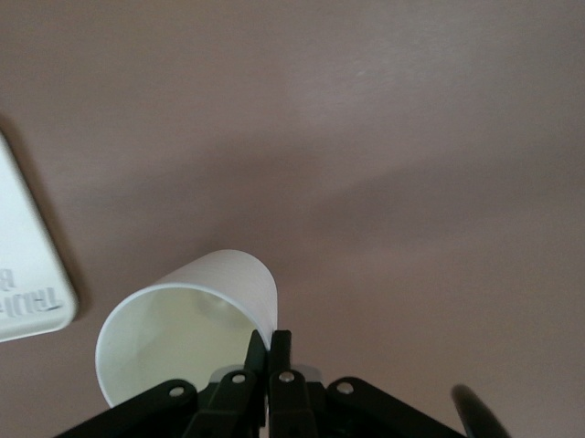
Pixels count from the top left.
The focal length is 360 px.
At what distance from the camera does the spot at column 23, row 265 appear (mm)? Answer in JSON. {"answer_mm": 349}
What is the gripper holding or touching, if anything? The rim of a white cup
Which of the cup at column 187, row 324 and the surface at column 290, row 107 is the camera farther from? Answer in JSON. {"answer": "surface at column 290, row 107"}
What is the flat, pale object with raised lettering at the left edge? It is a flat white object with a rounded corner, only partly in view, so what it is isn't clear.
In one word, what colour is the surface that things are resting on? Brown
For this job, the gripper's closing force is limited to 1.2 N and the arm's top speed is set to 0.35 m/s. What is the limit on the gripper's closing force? The gripper's closing force is limited to 1.2 N.
